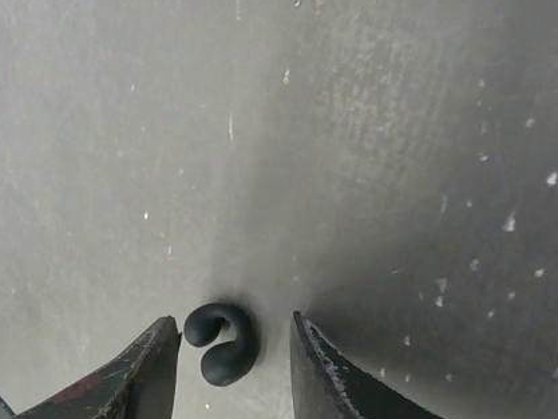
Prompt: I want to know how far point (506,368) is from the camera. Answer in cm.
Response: 11.5 centimetres

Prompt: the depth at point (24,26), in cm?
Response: 21.1 centimetres

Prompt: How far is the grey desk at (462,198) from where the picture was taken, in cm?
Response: 11.4 centimetres

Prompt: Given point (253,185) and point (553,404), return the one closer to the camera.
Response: point (553,404)

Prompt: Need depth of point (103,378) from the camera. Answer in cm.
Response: 9.3 centimetres

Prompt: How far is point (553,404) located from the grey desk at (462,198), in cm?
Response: 4.7 centimetres

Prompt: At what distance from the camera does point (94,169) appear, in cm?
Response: 20.1 centimetres

